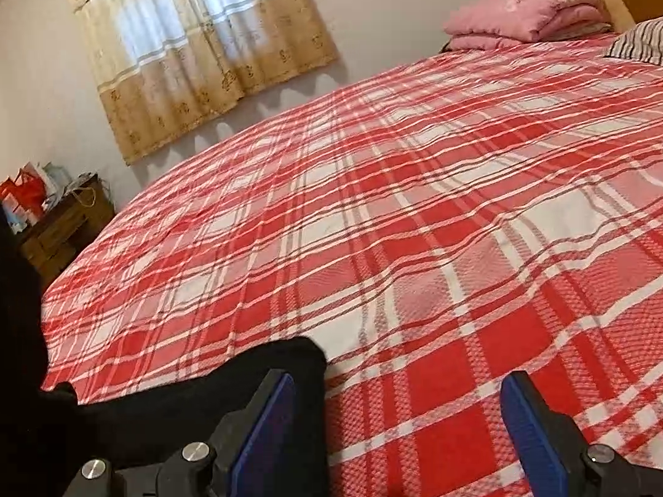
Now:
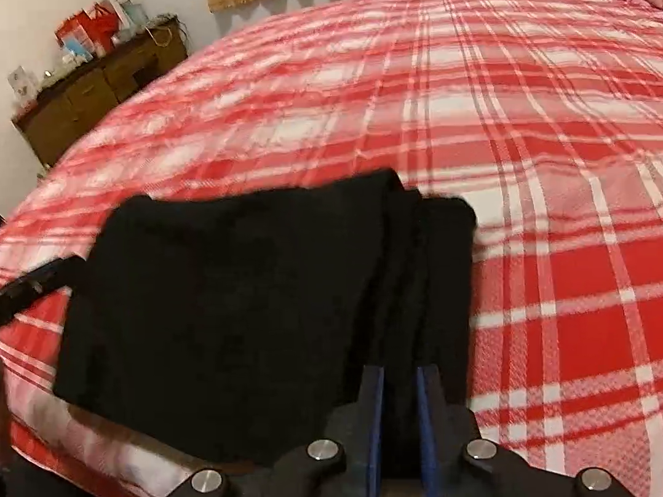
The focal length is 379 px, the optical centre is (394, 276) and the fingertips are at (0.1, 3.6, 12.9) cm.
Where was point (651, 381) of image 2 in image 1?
[518, 480]
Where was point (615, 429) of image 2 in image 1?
out of view
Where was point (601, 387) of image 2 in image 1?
out of view
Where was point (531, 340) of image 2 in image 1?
[391, 464]
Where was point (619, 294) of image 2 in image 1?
[477, 391]
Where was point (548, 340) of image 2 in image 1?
[407, 461]
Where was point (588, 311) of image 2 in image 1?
[446, 418]
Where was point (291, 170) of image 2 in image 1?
[189, 334]
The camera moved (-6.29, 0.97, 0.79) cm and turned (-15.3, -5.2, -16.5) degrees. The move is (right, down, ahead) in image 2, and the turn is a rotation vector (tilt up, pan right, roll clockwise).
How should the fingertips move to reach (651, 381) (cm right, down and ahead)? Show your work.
Match in image 1: (518, 480)
Lens distortion: too large to triangulate
Estimated depth ≈ 11.8 cm
Right of the camera ≈ 10.0 cm
Down from the camera ≈ 4.0 cm
From the fingertips = (right, down, depth) - fingertips = (10.0, 4.0, 11.8) - (0.1, 3.6, 12.9) = (9.9, 0.4, -1.1) cm
Between the fingers? no
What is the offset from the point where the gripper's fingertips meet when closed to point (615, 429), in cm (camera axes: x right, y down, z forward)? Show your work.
Match in image 1: out of view, so can't triangulate
Estimated depth ≈ 11.3 cm
Right of the camera ≈ 8.1 cm
Down from the camera ≈ 5.5 cm
From the fingertips = (right, down, depth) - fingertips = (8.1, 5.5, 11.3) - (0.1, 3.6, 12.9) = (8.0, 1.9, -1.6) cm
Between the fingers? no
